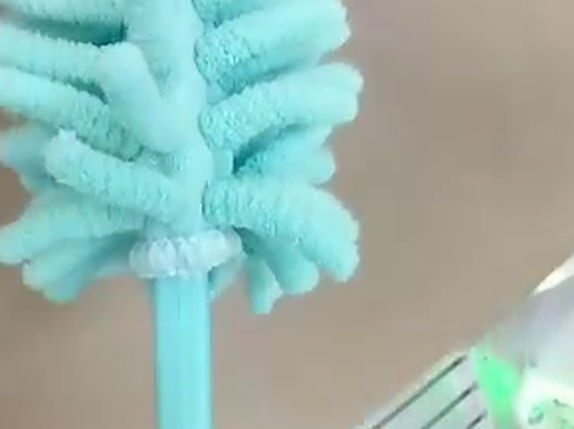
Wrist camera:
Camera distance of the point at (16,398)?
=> 0.246 metres
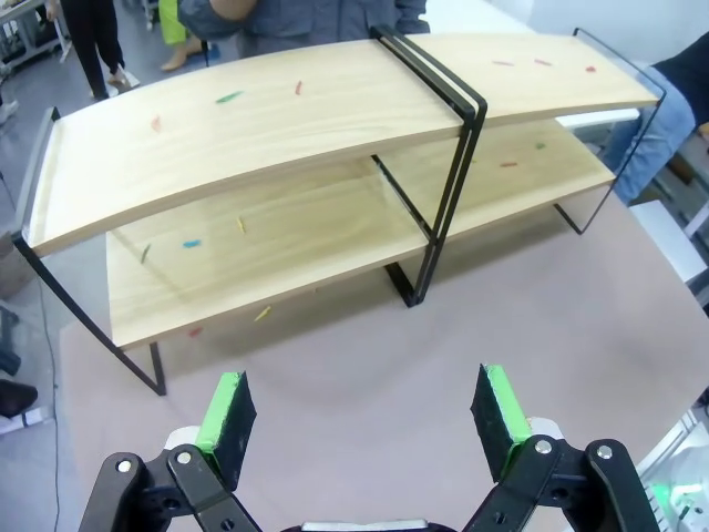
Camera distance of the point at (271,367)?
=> 0.559 metres
